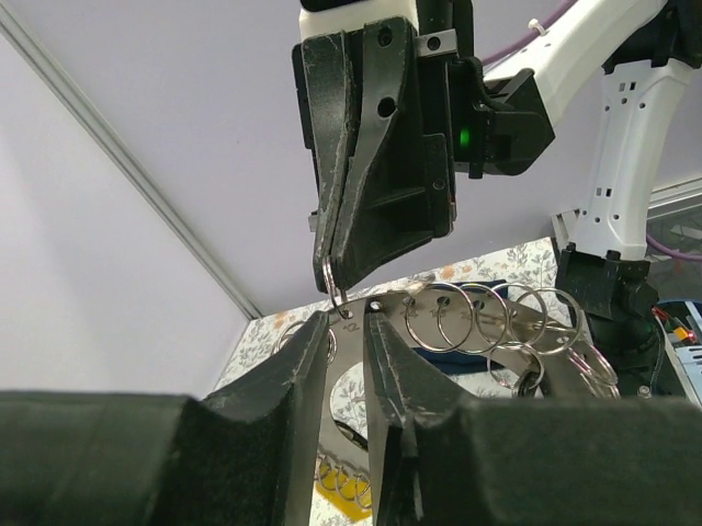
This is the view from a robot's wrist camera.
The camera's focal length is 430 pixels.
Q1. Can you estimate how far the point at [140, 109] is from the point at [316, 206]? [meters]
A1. around 0.383 m

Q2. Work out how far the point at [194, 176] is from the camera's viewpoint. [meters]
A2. around 0.884 m

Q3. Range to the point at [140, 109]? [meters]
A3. around 0.812 m

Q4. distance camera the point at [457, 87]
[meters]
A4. around 0.283 m

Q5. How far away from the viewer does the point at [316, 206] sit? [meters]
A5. around 0.871 m

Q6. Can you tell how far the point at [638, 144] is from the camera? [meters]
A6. around 0.410 m

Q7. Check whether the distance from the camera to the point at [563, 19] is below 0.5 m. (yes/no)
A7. yes

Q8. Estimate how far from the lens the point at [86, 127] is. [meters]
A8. around 0.831 m

